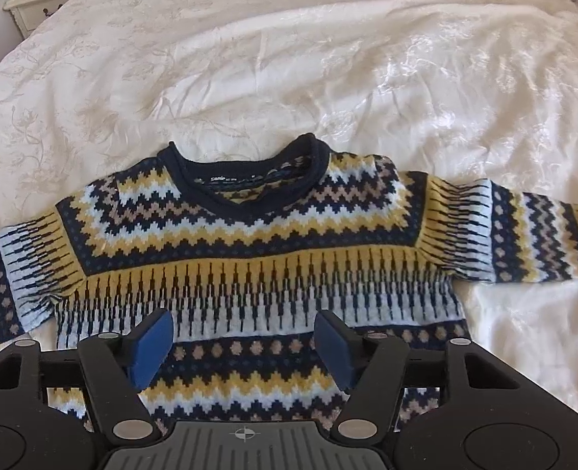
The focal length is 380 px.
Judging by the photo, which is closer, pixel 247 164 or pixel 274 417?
pixel 274 417

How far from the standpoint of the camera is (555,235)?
38.1 cm

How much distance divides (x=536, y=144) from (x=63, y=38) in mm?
936

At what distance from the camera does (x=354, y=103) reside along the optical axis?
50.0 centimetres

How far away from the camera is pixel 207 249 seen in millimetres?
388

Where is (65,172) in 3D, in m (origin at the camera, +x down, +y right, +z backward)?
(-0.085, -0.295, -0.439)

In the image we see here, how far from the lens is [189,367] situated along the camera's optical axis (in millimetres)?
314

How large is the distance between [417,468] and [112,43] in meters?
0.816

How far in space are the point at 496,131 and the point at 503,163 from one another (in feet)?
0.224

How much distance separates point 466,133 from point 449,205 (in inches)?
5.73

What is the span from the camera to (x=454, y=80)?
22.11 inches

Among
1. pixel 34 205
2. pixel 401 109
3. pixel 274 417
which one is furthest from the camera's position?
pixel 401 109

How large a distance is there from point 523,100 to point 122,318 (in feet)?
2.226

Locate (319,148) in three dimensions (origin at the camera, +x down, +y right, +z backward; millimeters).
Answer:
(-100, 36, -438)

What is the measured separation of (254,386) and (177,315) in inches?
3.91

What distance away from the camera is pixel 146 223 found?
15.75 inches

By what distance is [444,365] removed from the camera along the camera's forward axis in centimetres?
8.9

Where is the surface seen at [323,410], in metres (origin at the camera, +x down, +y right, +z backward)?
(0.146, 0.032, -0.293)

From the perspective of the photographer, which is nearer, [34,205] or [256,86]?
[34,205]

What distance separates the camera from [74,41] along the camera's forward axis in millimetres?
636

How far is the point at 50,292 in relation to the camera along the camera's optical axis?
0.347 m

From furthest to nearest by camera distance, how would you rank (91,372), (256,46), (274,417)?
(256,46)
(274,417)
(91,372)

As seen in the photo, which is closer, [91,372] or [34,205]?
[91,372]
